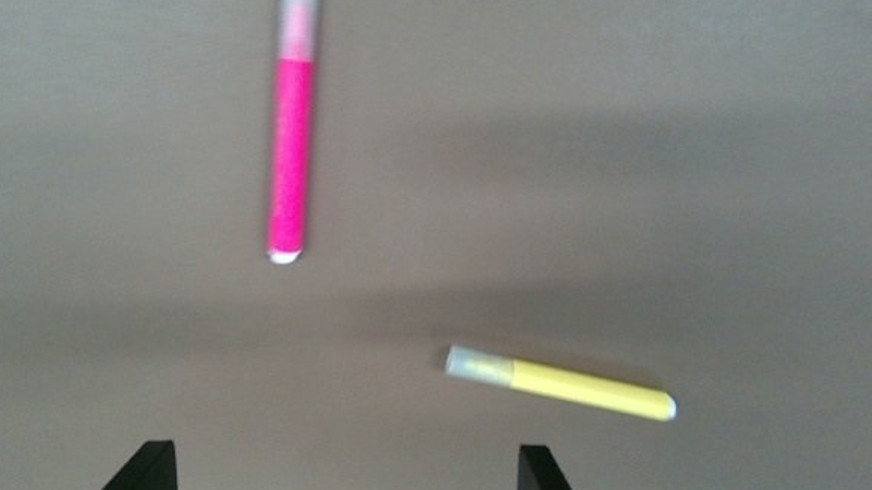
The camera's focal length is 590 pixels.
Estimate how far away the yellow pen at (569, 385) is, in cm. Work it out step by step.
Actual span ≈ 13.6 cm
Edge pixels: (445, 358), (677, 409)
Span in pixels = √((677 - 445)² + (409 - 358)²) = 238 px
Distance from the camera = focal length · actual span / span in pixels = 590 · 13.6 / 238 = 33.7 cm
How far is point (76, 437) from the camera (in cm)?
33.1
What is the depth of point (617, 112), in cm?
28.7
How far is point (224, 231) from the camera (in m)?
0.298
